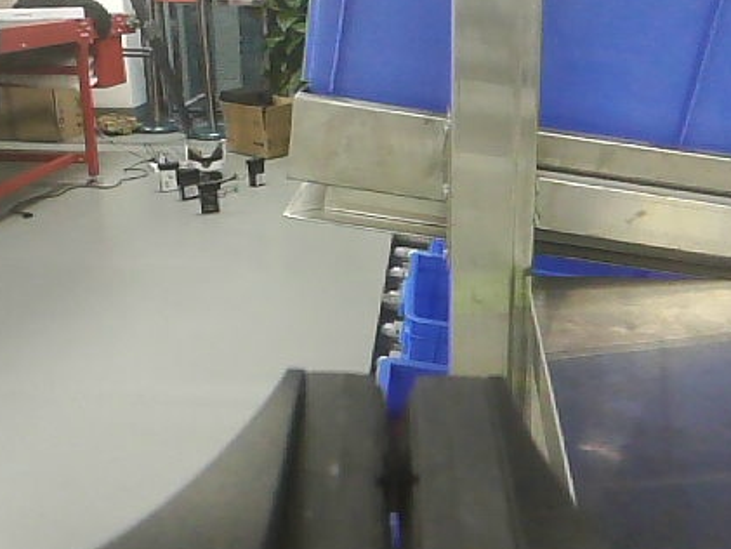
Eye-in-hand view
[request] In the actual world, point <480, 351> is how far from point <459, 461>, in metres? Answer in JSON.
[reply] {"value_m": 0.58}
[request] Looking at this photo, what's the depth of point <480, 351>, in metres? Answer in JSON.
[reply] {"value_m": 0.67}
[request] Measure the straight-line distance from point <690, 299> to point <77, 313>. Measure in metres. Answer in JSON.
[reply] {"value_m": 2.01}
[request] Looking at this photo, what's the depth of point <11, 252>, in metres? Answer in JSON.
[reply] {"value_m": 2.82}
